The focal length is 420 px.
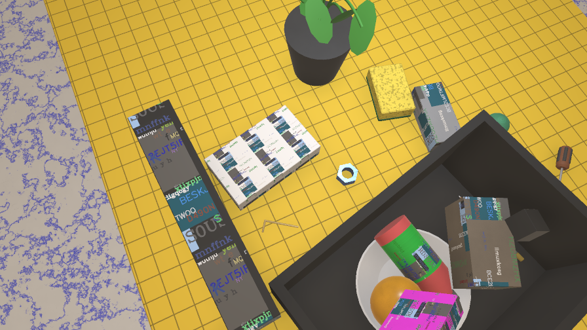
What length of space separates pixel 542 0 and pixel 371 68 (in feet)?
1.410

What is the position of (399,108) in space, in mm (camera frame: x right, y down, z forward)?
(189, -100, 737)

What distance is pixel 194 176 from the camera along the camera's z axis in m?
0.491

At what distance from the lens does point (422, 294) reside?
531 millimetres

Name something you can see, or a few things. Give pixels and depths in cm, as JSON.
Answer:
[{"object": "box", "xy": [481, 244], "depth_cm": 58.6}, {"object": "screwdriver", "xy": [563, 159], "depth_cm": 72.3}, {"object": "sponge", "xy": [390, 92], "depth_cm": 74.8}, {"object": "block", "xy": [527, 224], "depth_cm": 57.1}]

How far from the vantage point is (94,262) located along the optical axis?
1266mm

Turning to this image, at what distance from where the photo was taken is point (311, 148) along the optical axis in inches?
27.60

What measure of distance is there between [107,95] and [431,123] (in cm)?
58.7

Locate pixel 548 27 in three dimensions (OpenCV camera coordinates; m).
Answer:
(0.521, -0.280, 0.849)

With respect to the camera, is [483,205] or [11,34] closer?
[483,205]

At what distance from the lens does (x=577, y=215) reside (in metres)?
0.541

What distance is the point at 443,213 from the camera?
0.702 metres

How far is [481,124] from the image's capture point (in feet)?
1.914

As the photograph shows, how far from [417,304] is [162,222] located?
0.416 metres

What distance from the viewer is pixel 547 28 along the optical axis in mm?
849

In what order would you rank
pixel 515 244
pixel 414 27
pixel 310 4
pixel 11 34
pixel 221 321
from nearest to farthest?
pixel 310 4
pixel 221 321
pixel 515 244
pixel 414 27
pixel 11 34

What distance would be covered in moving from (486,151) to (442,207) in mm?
133

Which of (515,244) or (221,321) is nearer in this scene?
(221,321)
